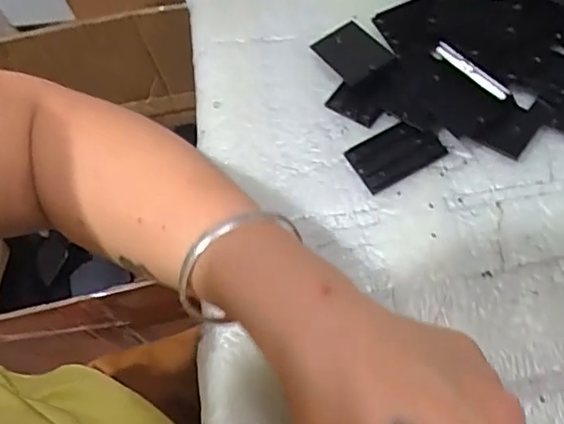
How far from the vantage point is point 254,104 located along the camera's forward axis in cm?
36.4

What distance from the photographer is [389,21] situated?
37.0 cm

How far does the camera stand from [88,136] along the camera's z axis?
26.6cm

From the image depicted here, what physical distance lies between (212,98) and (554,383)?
0.883 feet

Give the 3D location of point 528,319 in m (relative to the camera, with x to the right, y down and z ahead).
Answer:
(0.132, 0.057, 0.271)

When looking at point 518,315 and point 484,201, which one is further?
point 484,201

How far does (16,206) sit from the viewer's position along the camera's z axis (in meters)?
0.278

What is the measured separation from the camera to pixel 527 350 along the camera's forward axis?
0.263 m

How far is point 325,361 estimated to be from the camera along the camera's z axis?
17.7 cm

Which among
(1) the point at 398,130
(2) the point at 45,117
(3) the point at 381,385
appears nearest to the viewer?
(3) the point at 381,385

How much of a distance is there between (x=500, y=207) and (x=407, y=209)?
0.055 m

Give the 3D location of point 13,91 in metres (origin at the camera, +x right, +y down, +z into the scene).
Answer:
(-0.122, -0.055, 0.271)

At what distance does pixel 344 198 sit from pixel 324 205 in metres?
0.013

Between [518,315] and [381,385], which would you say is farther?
[518,315]

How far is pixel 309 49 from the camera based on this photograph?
0.375 meters

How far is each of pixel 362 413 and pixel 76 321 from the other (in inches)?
25.10

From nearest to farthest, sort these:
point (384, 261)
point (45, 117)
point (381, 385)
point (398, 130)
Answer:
point (381, 385), point (45, 117), point (384, 261), point (398, 130)

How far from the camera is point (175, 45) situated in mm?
952

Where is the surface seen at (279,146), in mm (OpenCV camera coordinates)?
(0, -40, 344)

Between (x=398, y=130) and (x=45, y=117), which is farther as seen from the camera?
(x=398, y=130)

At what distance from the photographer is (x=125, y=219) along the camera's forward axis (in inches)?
9.39

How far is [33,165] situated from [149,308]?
1.498 ft

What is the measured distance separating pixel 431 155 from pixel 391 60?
6.9cm
